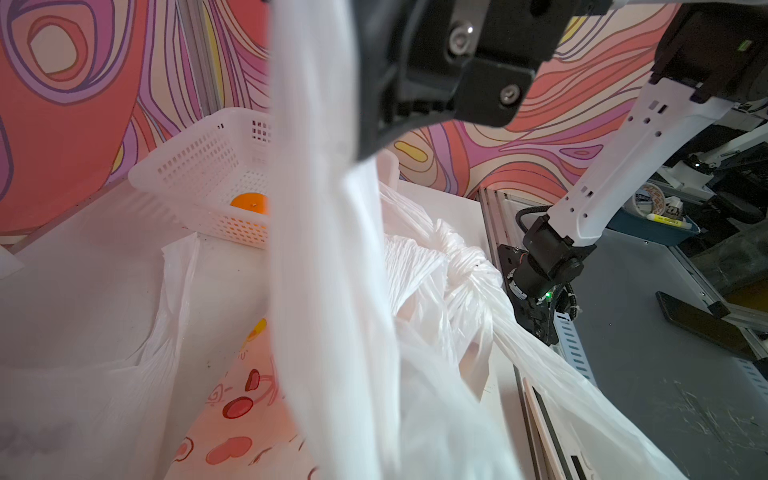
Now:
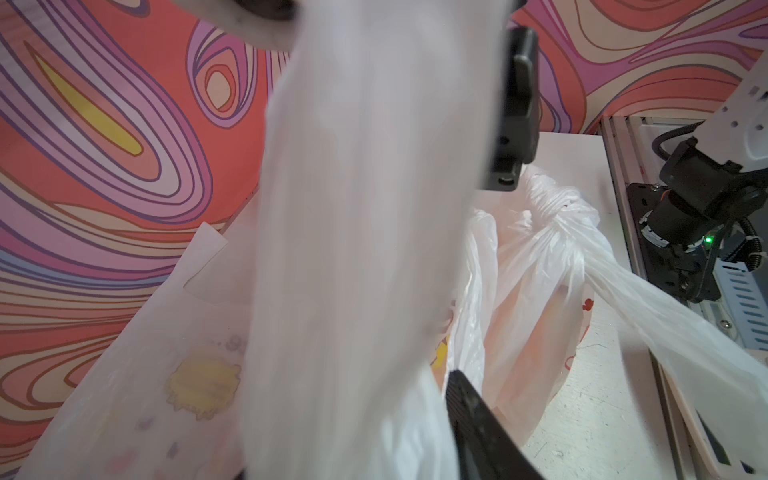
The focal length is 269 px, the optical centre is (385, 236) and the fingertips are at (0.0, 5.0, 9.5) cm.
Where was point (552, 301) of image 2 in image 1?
[464, 359]
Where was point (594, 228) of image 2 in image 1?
[500, 289]
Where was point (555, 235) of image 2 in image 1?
[469, 293]
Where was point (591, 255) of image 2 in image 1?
[497, 314]
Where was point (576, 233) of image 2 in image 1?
[487, 293]
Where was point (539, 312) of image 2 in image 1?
[455, 368]
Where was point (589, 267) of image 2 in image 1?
[496, 326]
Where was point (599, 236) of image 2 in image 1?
[504, 296]
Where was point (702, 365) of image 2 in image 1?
[595, 428]
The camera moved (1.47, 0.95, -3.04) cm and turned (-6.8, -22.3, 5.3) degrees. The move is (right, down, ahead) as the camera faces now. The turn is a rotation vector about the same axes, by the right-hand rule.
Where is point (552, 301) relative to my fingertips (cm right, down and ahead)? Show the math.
Same point in image 1: (464, 359)
Lens distortion: small
Corrected for the turn = (464, 359) rotated by (6.8, 22.3, -5.3) degrees = (605, 331)
Disparity in x = 605 - 552 = 53 px
Pixels from centre = 605 - 385 = 220 px
Depth = (focal length * move right - pixels from centre * move ahead) / disparity = (269 * 1.47 - 220 * (-3.04)) / 53 = (395.43 - (-668.8)) / 53 = 1064.23 / 53 = 20.1 cm
Right of the camera: about 12.5 cm
Down from the camera: about 4.6 cm
Offset = (right, down, depth) - fingertips = (12.5, 4.6, 20.1) - (0.0, 5.0, 9.5) = (12.5, -0.4, 10.6) cm
If I closed now, would that point be between the fingertips? no
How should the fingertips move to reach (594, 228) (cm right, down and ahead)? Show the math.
Same point in image 1: (500, 289)
Lens distortion: small
Corrected for the turn = (500, 289) rotated by (6.8, 22.3, -5.3) degrees = (659, 248)
Disparity in x = 659 - 594 = 65 px
Pixels from centre = 659 - 385 = 274 px
Depth = (focal length * move right - pixels from centre * move ahead) / disparity = (269 * 1.47 - 274 * (-3.04)) / 65 = (395.43 - (-832.96)) / 65 = 1228.39 / 65 = 18.9 cm
Right of the camera = (x - centre x) * depth / focal length = (594 - 385) * 18.9 / 269 = 14.7 cm
Down from the camera = (y - centre y) * depth / focal length = (228 - 236) * 18.9 / 269 = -0.6 cm
Offset = (right, down, depth) - fingertips = (14.7, -0.6, 18.9) - (0.0, 5.0, 9.5) = (14.7, -5.6, 9.4) cm
If I closed now, would that point be between the fingertips? no
